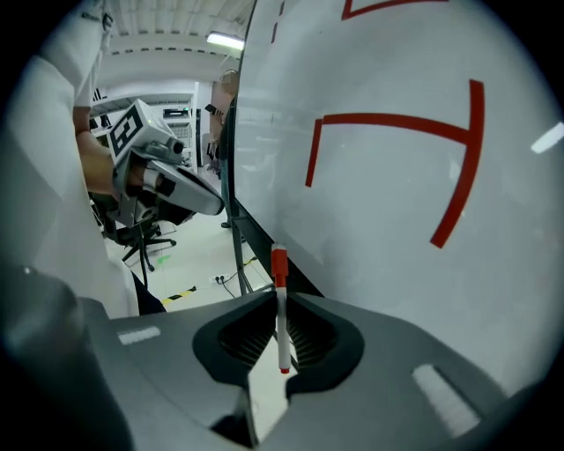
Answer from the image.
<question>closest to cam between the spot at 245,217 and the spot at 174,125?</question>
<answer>That would be the spot at 245,217.</answer>
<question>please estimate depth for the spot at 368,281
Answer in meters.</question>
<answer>Estimated at 0.114 m.</answer>
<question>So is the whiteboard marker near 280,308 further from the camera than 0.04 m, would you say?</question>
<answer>yes</answer>
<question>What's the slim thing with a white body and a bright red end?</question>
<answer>A whiteboard marker</answer>
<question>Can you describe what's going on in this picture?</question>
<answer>A gripper with dark fingers is holding a marker next to a large whiteboard marked with thick red lines. To the left, a person in white has a hand on a device with a black-and-white square tag on it. A bright room with a pale floor stretches away in the background.</answer>
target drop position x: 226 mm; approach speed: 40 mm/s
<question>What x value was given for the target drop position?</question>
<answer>The target drop position's x value is 226 mm.</answer>
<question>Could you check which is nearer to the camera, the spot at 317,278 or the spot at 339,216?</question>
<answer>The spot at 339,216, I think.</answer>
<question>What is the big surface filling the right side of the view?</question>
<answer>A whiteboard</answer>
